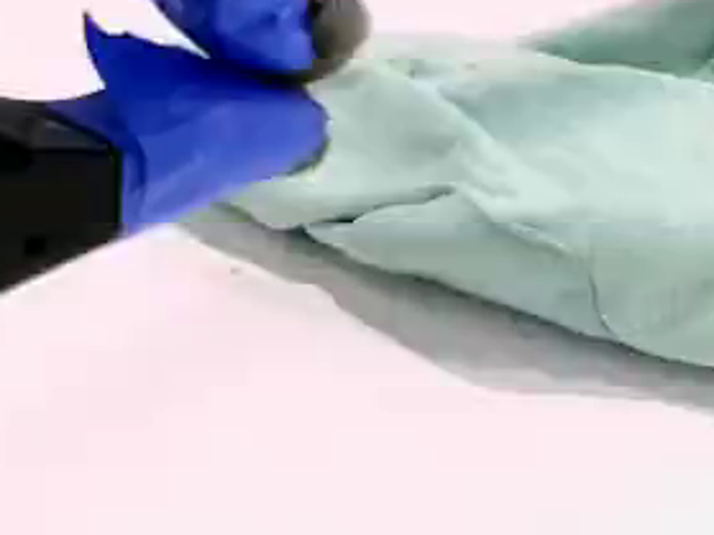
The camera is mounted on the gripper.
Distance of the spot at (x=280, y=349) relative to the spot at (x=362, y=303), in cm? No need to be exact. Tell me briefly. Answer: Around 2 cm, point to point.
how far between the spot at (x=459, y=272) and the spot at (x=607, y=287)
Measure in cm. No need to be exact. Tell me briefly. Answer: 3 cm or so.
Distance from the spot at (x=21, y=487) to the spot at (x=438, y=321), in cm? No need to be exact. Tell me briefly. Answer: I get 8 cm.
From this vantage point, how far off is the spot at (x=8, y=436), in cm? No need to be exact. Tell me briefly. Answer: Estimated at 21 cm.
Tell me the distance from the viewpoint to the spot at (x=438, y=321). Measure in cm. No need to be exact. Tell me briefly. Answer: I'd estimate 22 cm.
What's the range from the camera to the spot at (x=607, y=287), in cm? No need to be exact. Tell me briefly. Answer: That's 20 cm.
What's the range from the camera to the spot at (x=280, y=349), in cm? No need to be exact. Tell me briefly. Answer: Roughly 22 cm from the viewpoint.
